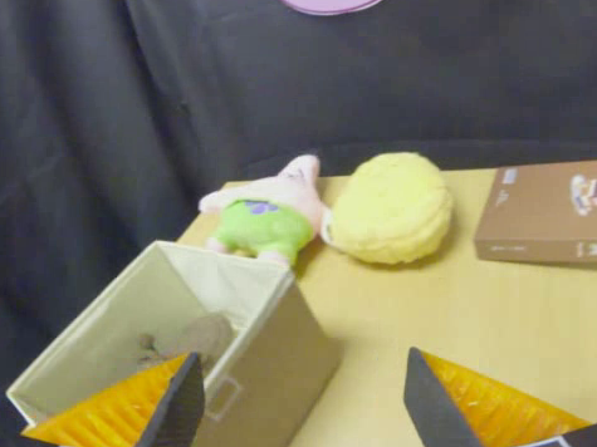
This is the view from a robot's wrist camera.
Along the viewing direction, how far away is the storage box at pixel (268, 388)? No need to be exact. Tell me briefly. The storage box at pixel (268, 388) sits about 324 mm away.
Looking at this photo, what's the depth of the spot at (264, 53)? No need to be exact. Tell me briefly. Its depth is about 775 mm.
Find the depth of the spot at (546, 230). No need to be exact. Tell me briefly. About 411 mm from the camera.
